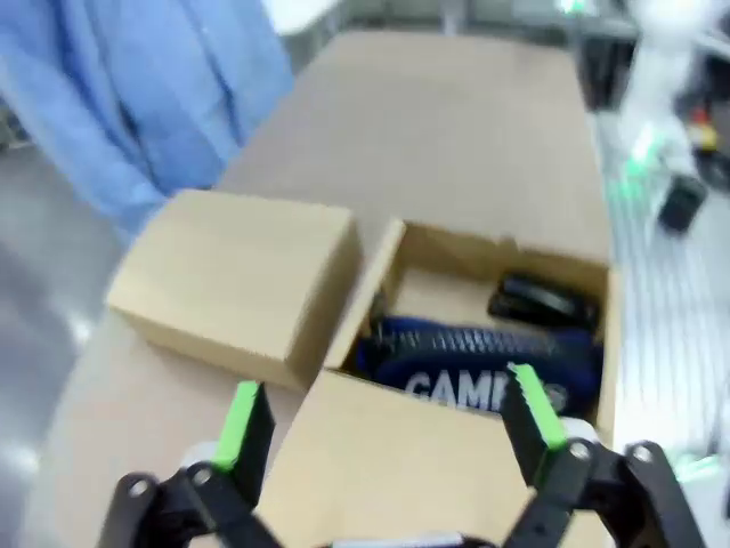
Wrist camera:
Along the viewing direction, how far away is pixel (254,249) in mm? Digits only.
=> 411
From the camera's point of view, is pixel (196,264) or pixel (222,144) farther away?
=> pixel (222,144)
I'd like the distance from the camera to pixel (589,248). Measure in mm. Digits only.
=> 480
